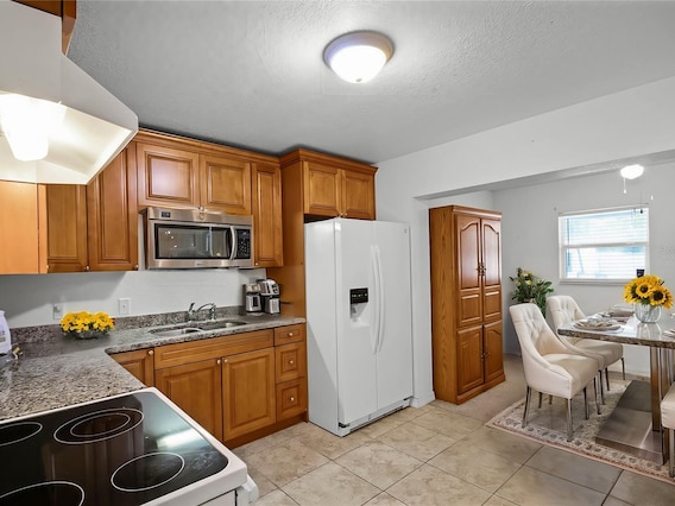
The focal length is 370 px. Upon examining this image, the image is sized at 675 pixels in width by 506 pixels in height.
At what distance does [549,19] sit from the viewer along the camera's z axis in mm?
1643

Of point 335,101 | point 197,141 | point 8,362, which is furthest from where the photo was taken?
point 197,141

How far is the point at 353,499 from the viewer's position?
2166 millimetres

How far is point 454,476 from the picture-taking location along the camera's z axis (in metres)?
2.39

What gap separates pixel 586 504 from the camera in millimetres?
2123

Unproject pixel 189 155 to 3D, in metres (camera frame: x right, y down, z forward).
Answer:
(-1.15, -0.76, 2.85)

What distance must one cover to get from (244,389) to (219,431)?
329 mm

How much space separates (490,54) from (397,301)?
2.16 metres

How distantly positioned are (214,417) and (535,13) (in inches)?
116

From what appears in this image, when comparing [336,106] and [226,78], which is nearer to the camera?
[226,78]

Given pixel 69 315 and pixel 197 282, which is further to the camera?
pixel 197 282

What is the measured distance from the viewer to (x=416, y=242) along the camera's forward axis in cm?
369

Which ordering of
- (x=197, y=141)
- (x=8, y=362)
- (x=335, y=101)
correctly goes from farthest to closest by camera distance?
(x=197, y=141), (x=335, y=101), (x=8, y=362)

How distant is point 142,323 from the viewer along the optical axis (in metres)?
2.86

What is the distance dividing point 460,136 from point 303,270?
5.63 ft

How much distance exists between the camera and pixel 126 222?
258 centimetres

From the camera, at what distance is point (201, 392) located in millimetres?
2581

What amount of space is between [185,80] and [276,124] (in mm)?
784

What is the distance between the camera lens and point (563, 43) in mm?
1825

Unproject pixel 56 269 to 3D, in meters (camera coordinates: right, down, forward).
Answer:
(-1.78, 0.10, 2.29)

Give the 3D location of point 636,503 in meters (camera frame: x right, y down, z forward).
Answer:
(1.63, 1.37, 2.12)

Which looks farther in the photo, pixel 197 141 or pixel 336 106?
pixel 197 141

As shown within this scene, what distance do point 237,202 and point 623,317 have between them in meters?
3.55
